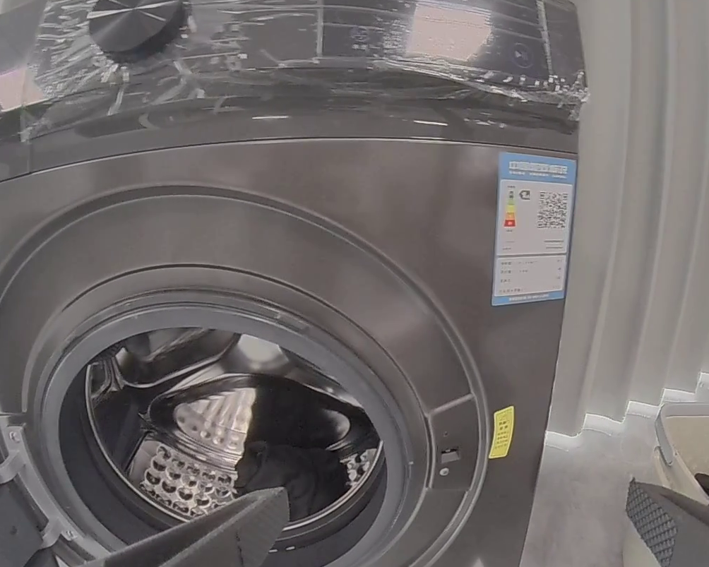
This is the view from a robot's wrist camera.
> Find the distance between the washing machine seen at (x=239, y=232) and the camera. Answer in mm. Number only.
230
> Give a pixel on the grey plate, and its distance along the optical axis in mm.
grey plate not visible
